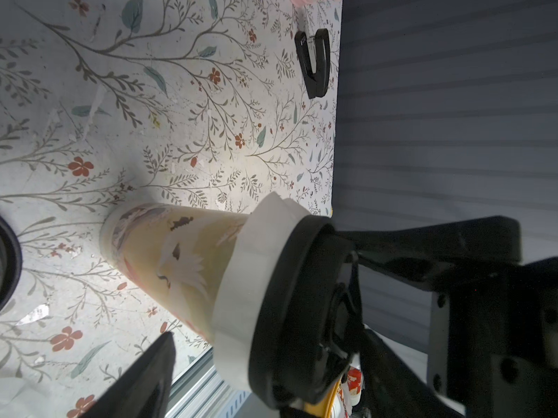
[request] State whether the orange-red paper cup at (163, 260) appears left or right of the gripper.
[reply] left
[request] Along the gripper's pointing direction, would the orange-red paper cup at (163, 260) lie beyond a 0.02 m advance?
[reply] yes
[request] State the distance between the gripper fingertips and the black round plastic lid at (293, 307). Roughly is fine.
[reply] around 3 cm
